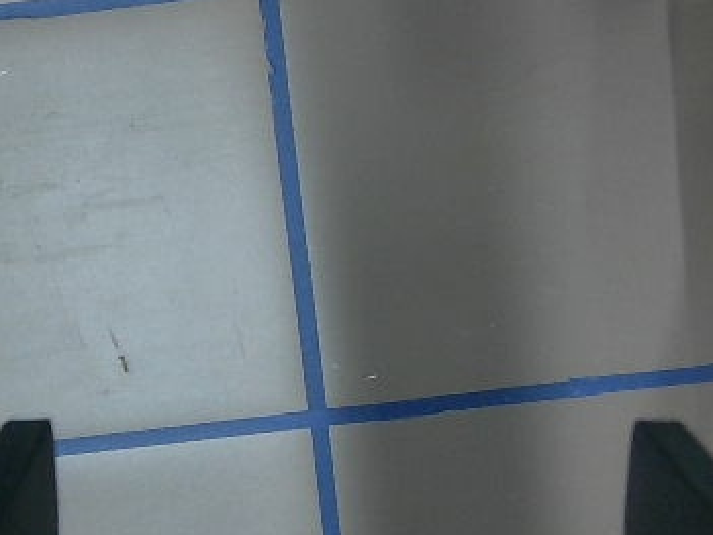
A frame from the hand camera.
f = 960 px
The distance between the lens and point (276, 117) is 49 cm.
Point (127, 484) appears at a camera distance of 53 cm.
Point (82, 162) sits 49 cm from the camera.
